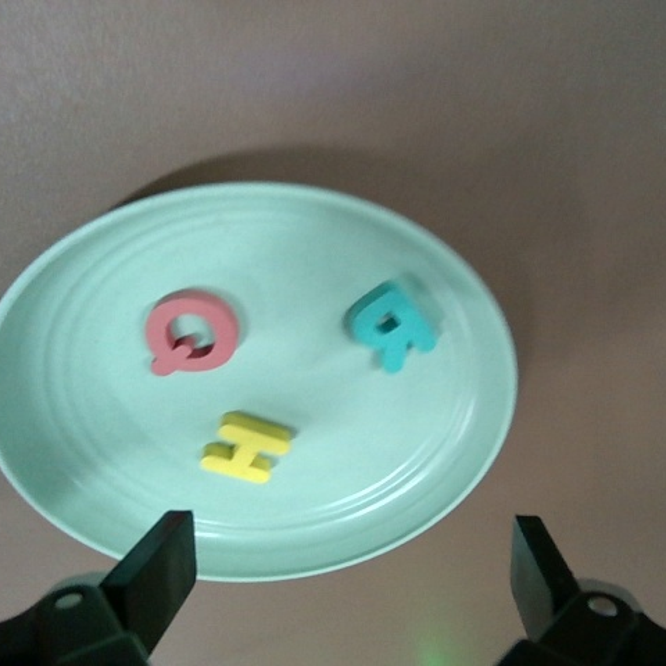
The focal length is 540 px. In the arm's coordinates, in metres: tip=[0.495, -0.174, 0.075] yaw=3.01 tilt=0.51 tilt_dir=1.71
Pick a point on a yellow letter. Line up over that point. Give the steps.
Yellow letter: at (246, 448)
Spot straight below the gripper: (334, 383)
Gap right in the image ~ -0.041 m
Gap up in the image ~ -0.027 m
Image right, in the arm's axes = (cos(yaw), sin(yaw)) = (cos(3.01), sin(3.01)) = (-0.991, 0.131)
Image up, in the arm's axes = (-sin(yaw), cos(yaw)) = (-0.131, -0.991)
Move = gap right * image right + gap up * image up = -0.041 * (-0.991, 0.131) + (-0.027) * (-0.131, -0.991) = (0.044, 0.021) m
Target = tip + move = (0.495, -0.174) + (0.044, 0.021) = (0.539, -0.153) m
Distance to move = sqrt(0.044**2 + 0.021**2) = 0.049 m
Already lined up (within 0.02 m)? 0.049 >= 0.02, so no
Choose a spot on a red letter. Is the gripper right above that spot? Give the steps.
Red letter: at (192, 330)
Spot straight below the gripper: (334, 383)
Gap right in the image ~ -0.052 m
Gap up in the image ~ 0.033 m
Image right, in the arm's axes = (cos(yaw), sin(yaw)) = (cos(3.01), sin(3.01)) = (-0.991, 0.131)
Image up, in the arm's axes = (-sin(yaw), cos(yaw)) = (-0.131, -0.991)
Move = gap right * image right + gap up * image up = -0.052 * (-0.991, 0.131) + 0.033 * (-0.131, -0.991) = (0.047, -0.040) m
Target = tip + move = (0.495, -0.174) + (0.047, -0.040) = (0.542, -0.214) m
Distance to move = sqrt(0.047**2 + (-0.040)**2) = 0.062 m
Lined up (within 0.02 m)? 0.062 >= 0.02, so no
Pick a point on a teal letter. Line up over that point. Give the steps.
Teal letter: at (391, 322)
Spot straight below the gripper: (334, 383)
Gap right in the image ~ 0.024 m
Gap up in the image ~ 0.030 m
Image right, in the arm's axes = (cos(yaw), sin(yaw)) = (cos(3.01), sin(3.01)) = (-0.991, 0.131)
Image up, in the arm's axes = (-sin(yaw), cos(yaw)) = (-0.131, -0.991)
Move = gap right * image right + gap up * image up = 0.024 * (-0.991, 0.131) + 0.030 * (-0.131, -0.991) = (-0.028, -0.027) m
Target = tip + move = (0.495, -0.174) + (-0.028, -0.027) = (0.467, -0.201) m
Distance to move = sqrt((-0.028)**2 + (-0.027)**2) = 0.039 m
Already lined up (within 0.02 m)? 0.039 >= 0.02, so no
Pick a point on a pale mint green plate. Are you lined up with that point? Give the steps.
Pale mint green plate: at (67, 471)
Spot straight below the gripper: (334, 383)
Gap right in the image ~ -0.114 m
Gap up in the image ~ -0.023 m
Image right, in the arm's axes = (cos(yaw), sin(yaw)) = (cos(3.01), sin(3.01)) = (-0.991, 0.131)
Image up, in the arm's axes = (-sin(yaw), cos(yaw)) = (-0.131, -0.991)
Move = gap right * image right + gap up * image up = -0.114 * (-0.991, 0.131) + (-0.023) * (-0.131, -0.991) = (0.116, 0.008) m
Target = tip + move = (0.495, -0.174) + (0.116, 0.008) = (0.611, -0.166) m
Distance to move = sqrt(0.116**2 + 0.008**2) = 0.116 m
Lined up (within 0.02 m)? 0.116 >= 0.02, so no
